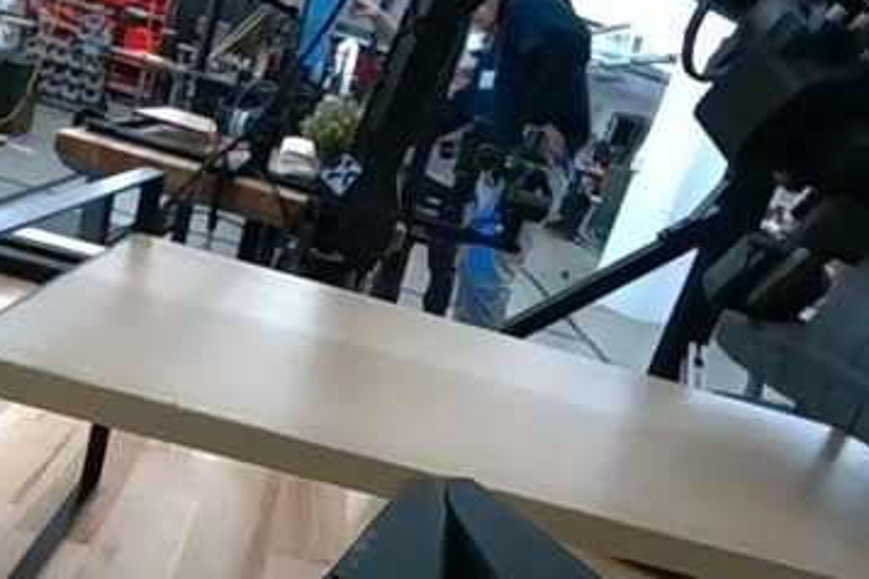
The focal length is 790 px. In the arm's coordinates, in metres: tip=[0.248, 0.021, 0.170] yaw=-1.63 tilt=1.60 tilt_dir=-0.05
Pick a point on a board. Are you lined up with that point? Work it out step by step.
Board: at (402, 400)
Going straight down, the gripper lands: below the picture
Error right in the picture ≈ 0.009 m
Error up in the picture ≈ 0.178 m
Picture right, in the arm's axes = (cos(yaw), sin(yaw)) = (cos(-1.63), sin(-1.63)) = (-0.059, -0.998)
Picture up, in the arm's axes = (-sin(yaw), cos(yaw)) = (0.998, -0.059)
Move = error right × picture right + error up × picture up = 0.009 × (-0.059, -0.998) + 0.178 × (0.998, -0.059) = (0.177, -0.019) m
Target = tip + move = (0.248, 0.021) + (0.177, -0.019) = (0.425, 0.002) m
Distance to move = √(0.177² + (-0.019)²) = 0.178 m
Lined up (within 0.02 m)? 0.178 ≥ 0.02, so no
